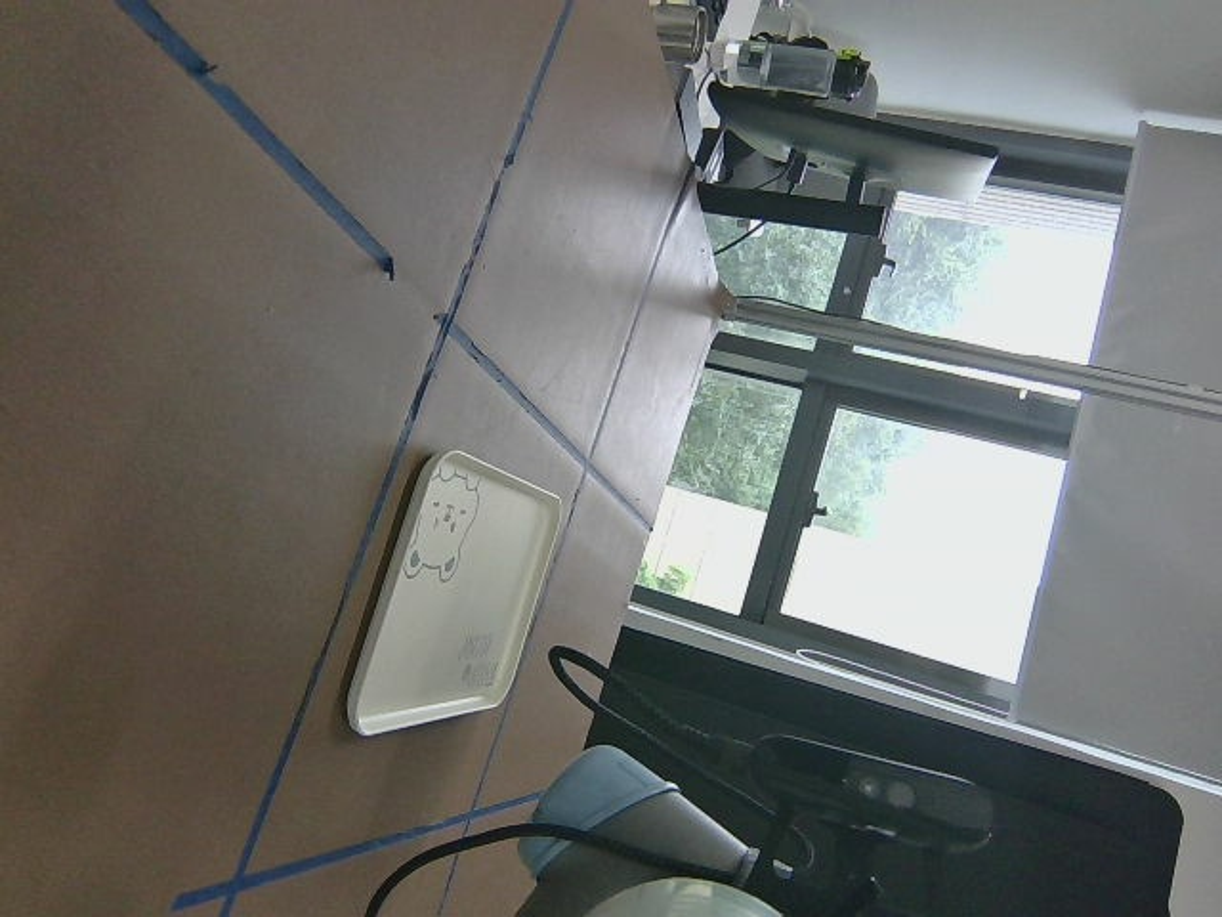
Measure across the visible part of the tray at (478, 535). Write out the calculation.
Physical span ~ 22.6 cm
Opposite edges: (419, 723), (497, 469)
Span in the image = sqrt((497 - 419)**2 + (723 - 469)**2) = 266 px
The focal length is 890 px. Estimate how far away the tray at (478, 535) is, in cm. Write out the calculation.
Distance from the camera = focal length * physical span / span in the image = 890 * 22.6 / 266 = 75.6 cm
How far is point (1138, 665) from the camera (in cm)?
218.7
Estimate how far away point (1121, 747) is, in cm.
216.2
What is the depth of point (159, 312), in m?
0.401
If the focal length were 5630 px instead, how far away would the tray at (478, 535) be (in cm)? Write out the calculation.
Distance from the camera = focal length * physical span / span in the image = 5630 * 22.6 / 266 = 478.3 cm
